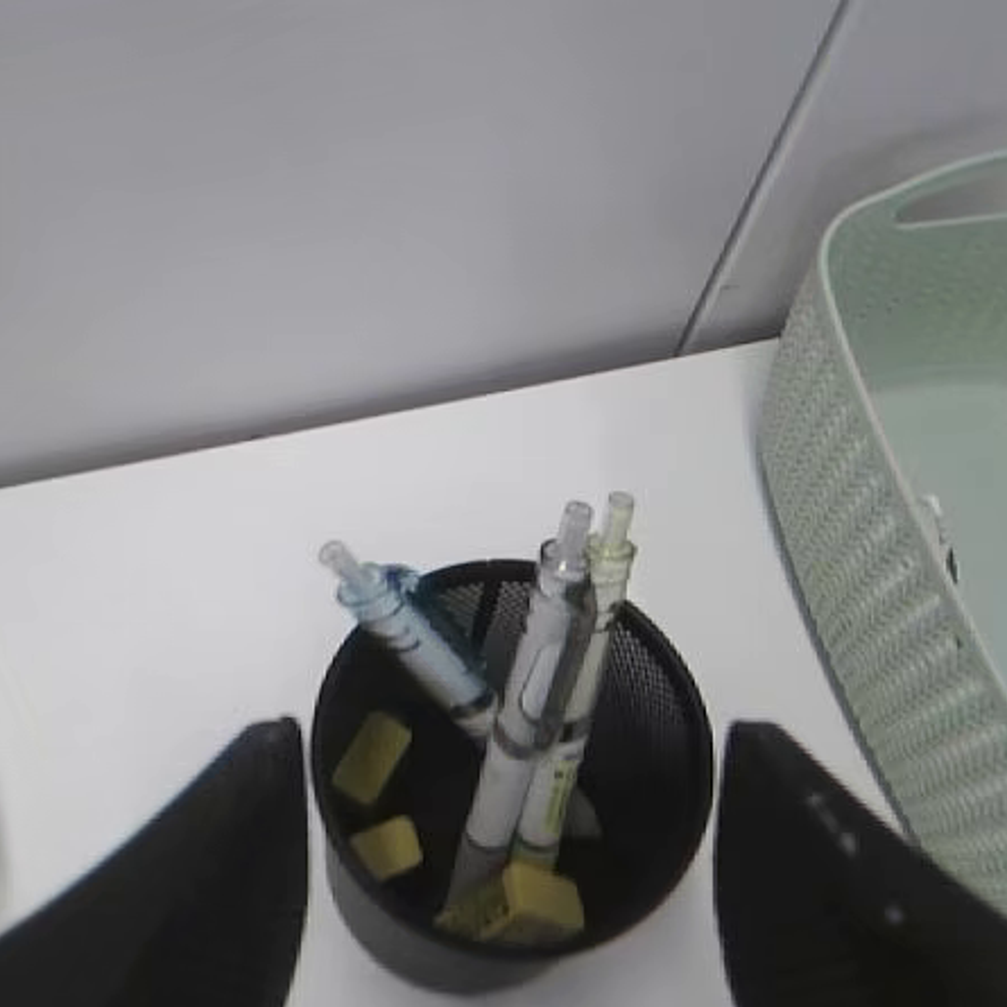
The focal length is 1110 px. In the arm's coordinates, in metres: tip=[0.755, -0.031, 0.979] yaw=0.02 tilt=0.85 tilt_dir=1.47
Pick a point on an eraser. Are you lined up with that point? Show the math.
Eraser: at (374, 756)
Spot straight below the gripper: (427, 935)
Error right in the picture: about -0.011 m
Error up in the picture: about 0.042 m
Picture right, in the arm's axes = (cos(yaw), sin(yaw)) = (cos(0.02), sin(0.02)) = (1.000, 0.020)
Picture up, in the arm's axes = (-sin(yaw), cos(yaw)) = (-0.020, 1.000)
Move = error right * picture right + error up * picture up = -0.011 * (1.000, 0.020) + 0.042 * (-0.020, 1.000) = (-0.012, 0.042) m
Goal = tip + move = (0.755, -0.031) + (-0.012, 0.042) = (0.743, 0.011) m
Length of the move = sqrt((-0.012)^2 + 0.042^2) = 0.044 m
Lined up (within 0.02 m)? 0.044 >= 0.02, so no
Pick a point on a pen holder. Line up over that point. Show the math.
Pen holder: at (646, 779)
Spot straight below the gripper: (427, 935)
Error right in the picture: about 0.052 m
Error up in the picture: about 0.038 m
Picture right, in the arm's axes = (cos(yaw), sin(yaw)) = (cos(0.02), sin(0.02)) = (1.000, 0.020)
Picture up, in the arm's axes = (-sin(yaw), cos(yaw)) = (-0.020, 1.000)
Move = error right * picture right + error up * picture up = 0.052 * (1.000, 0.020) + 0.038 * (-0.020, 1.000) = (0.051, 0.039) m
Goal = tip + move = (0.755, -0.031) + (0.051, 0.039) = (0.806, 0.008) m
Length of the move = sqrt(0.051^2 + 0.039^2) = 0.064 m
Already lined up (within 0.02 m)? 0.064 >= 0.02, so no
